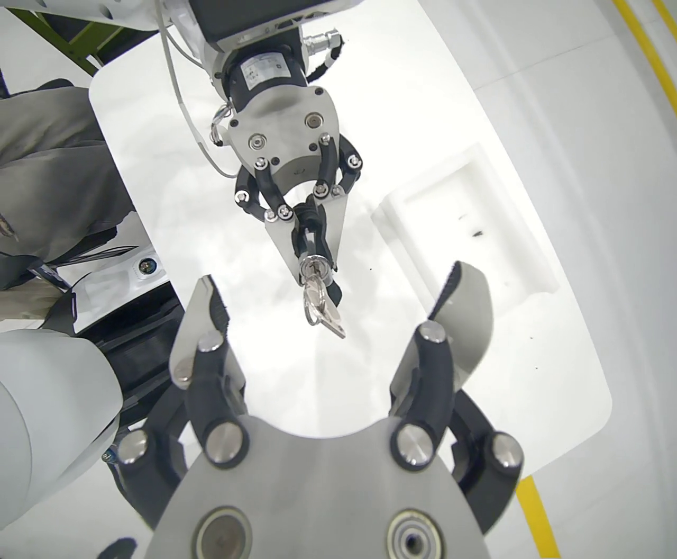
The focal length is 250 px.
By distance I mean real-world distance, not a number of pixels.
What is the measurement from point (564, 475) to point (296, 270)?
5.678ft

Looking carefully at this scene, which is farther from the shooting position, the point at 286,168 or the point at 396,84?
the point at 396,84

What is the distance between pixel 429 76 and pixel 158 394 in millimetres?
1007

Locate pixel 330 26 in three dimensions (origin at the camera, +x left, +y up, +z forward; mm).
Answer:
(-4, 417, 406)

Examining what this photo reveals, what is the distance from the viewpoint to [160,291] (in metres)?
0.698

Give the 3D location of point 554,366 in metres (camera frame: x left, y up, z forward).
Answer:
(-0.390, -0.166, 0.409)

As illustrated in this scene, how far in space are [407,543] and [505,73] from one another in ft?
4.972

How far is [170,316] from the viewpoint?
2.410 feet

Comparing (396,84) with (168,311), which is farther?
(168,311)

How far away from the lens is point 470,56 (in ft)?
3.290

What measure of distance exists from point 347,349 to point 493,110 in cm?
120.0

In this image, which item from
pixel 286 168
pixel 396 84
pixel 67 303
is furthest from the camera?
pixel 67 303

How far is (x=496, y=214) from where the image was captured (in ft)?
1.234

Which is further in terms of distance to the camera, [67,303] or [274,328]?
[67,303]

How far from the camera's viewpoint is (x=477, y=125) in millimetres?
405

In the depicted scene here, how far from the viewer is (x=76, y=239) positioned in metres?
0.548

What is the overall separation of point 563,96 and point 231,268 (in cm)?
154.3

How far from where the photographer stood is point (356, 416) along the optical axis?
1.362 ft

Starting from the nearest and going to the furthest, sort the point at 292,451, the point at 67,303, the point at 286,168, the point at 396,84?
the point at 292,451, the point at 286,168, the point at 396,84, the point at 67,303

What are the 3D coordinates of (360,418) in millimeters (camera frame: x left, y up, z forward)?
(-52, -246, 415)

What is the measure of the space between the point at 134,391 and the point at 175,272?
53.0 cm

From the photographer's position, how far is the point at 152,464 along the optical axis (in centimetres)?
6.4

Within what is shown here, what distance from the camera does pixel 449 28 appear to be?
100.1cm
